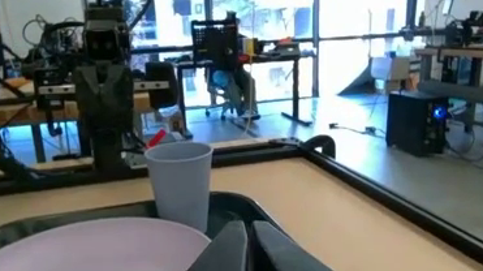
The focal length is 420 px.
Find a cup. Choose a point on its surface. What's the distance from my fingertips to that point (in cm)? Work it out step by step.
Where the fingertips would meet: pixel (256, 245), depth ≈ 10.9 cm
Cup: pixel (180, 185), depth ≈ 48.6 cm
Forward = object depth - fingertip depth = 48.6 - 10.9 = 37.7 cm
Right of the fingertips ≈ -5.1 cm
Down from the fingertips ≈ -0.5 cm
Total distance = √(forward² + right² + down²) = √(37.7² + (-5.1)² + (-0.5)²) = 38.0 cm
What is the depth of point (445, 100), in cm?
305.6
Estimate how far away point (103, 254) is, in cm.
46.6
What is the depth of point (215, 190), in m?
0.654
